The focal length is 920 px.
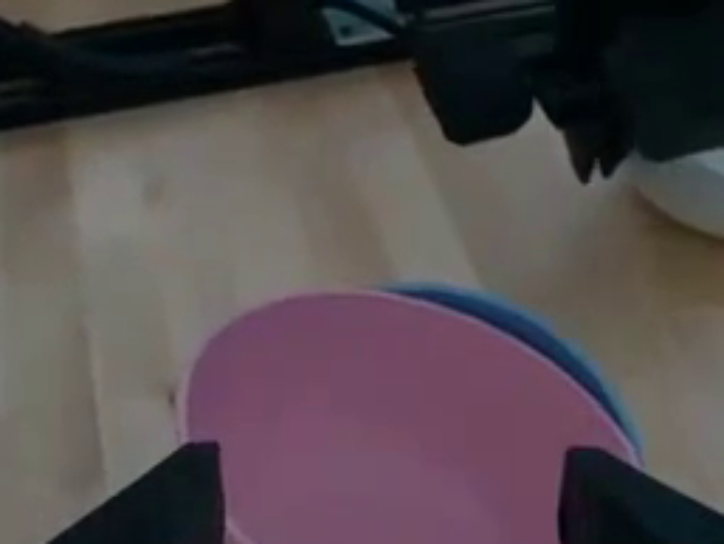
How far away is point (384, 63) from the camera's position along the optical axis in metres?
0.655

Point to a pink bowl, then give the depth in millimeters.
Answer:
(398,497), 323 millimeters

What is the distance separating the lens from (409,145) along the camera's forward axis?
1.959 feet

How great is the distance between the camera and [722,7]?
0.369 m

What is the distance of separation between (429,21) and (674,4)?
314 mm

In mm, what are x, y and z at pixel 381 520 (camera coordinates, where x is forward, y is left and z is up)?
(316, -7, -87)

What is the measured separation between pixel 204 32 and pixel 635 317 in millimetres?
357

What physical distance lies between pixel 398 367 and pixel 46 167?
340 mm

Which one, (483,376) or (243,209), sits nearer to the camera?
(483,376)

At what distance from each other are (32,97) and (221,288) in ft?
0.695

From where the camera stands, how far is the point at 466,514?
0.319m

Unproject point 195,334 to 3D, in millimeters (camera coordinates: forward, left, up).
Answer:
(490, 91, -34)

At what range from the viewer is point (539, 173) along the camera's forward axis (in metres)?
0.582

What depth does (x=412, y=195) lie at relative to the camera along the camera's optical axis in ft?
1.859

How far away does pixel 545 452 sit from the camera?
318mm

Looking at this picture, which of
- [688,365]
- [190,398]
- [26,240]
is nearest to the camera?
[190,398]

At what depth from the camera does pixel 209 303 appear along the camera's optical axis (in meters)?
0.506

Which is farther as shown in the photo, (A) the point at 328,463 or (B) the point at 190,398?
(A) the point at 328,463
